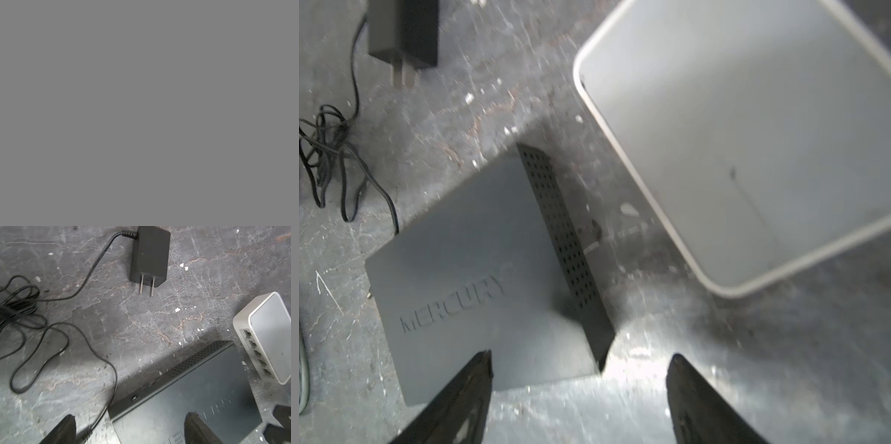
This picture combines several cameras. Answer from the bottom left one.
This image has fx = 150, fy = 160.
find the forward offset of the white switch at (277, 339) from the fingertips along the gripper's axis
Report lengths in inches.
5 in.

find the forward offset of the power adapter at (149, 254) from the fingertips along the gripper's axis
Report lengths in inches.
4 in.

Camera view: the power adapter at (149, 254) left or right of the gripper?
Right.

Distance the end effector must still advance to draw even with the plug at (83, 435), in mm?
35 mm.

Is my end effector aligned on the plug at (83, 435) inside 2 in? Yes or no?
No.

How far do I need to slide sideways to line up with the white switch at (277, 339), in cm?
20 cm to the right.

